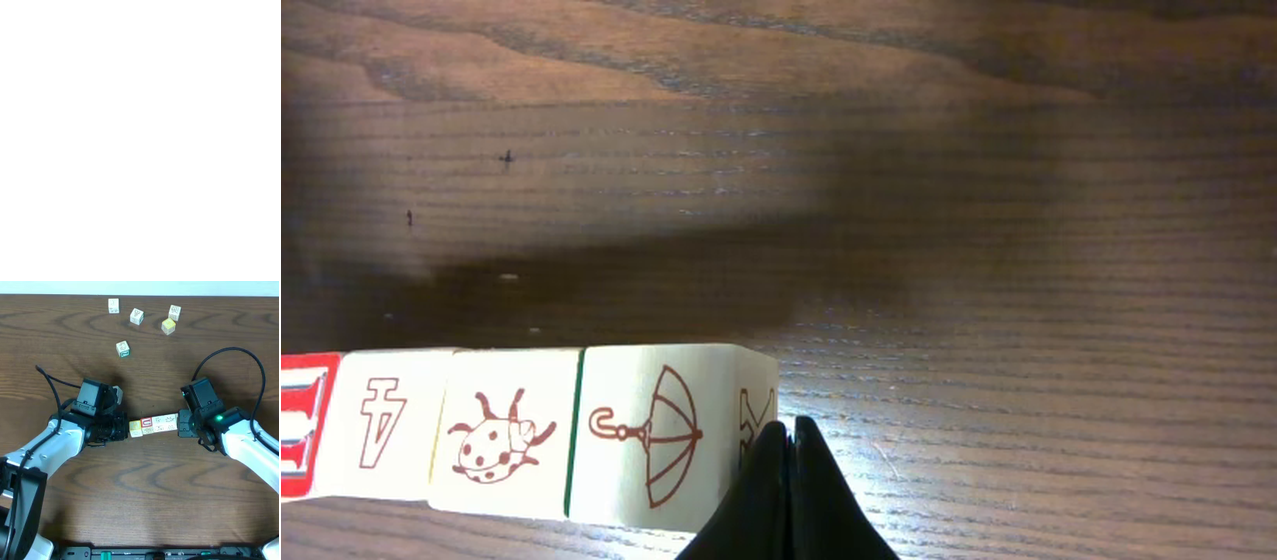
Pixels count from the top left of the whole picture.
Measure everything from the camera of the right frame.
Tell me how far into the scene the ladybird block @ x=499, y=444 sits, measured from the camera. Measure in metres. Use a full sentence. From the lens, the ladybird block @ x=499, y=444 is about 0.091 m away.
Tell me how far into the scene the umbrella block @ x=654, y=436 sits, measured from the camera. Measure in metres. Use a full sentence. From the lens, the umbrella block @ x=654, y=436 is about 0.084 m away.
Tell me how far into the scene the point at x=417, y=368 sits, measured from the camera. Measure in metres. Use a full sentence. From the lens, the point at x=417, y=368 is about 0.099 m away.
